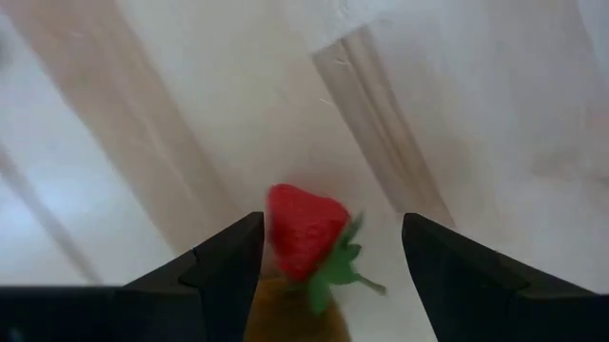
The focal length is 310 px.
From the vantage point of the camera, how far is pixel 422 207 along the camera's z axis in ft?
0.405

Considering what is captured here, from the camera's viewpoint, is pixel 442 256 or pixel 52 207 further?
pixel 52 207

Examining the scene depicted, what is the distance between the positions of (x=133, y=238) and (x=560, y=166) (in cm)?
17.6

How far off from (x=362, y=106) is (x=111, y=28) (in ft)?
0.319

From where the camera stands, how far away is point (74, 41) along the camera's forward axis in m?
0.115

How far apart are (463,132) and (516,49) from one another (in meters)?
0.033

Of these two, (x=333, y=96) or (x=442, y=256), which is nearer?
(x=442, y=256)

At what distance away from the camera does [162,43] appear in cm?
11.3

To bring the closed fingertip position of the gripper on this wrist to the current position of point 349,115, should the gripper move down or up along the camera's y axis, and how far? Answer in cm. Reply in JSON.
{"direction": "up", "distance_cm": 4.0}

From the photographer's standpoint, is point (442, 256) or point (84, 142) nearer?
point (442, 256)

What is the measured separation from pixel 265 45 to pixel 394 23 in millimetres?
46

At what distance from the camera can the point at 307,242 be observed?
0.349 ft

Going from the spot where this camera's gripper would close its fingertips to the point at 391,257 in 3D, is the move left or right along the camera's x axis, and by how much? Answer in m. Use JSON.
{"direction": "right", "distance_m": 0.026}

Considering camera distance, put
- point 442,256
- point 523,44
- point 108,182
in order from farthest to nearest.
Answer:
point 108,182
point 523,44
point 442,256

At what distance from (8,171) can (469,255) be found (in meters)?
0.174

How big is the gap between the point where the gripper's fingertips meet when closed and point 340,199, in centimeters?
1.7

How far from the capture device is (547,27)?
0.106m

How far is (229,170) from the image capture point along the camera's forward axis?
0.124 meters

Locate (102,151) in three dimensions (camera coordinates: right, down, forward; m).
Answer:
(-0.083, -0.009, 0.125)

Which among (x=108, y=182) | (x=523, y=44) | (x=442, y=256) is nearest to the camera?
(x=442, y=256)

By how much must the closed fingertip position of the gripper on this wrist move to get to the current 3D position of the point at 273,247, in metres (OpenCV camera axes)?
(-0.022, 0.009, 0.004)

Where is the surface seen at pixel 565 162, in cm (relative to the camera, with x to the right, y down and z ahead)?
(9.9, -0.4, 11.6)

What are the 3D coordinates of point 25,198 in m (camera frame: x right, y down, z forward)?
(-0.120, 0.011, 0.131)

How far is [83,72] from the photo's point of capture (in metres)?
0.117

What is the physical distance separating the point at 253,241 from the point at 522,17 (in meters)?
0.118

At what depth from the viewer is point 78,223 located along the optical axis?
0.436ft

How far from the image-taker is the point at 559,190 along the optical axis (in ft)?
0.390
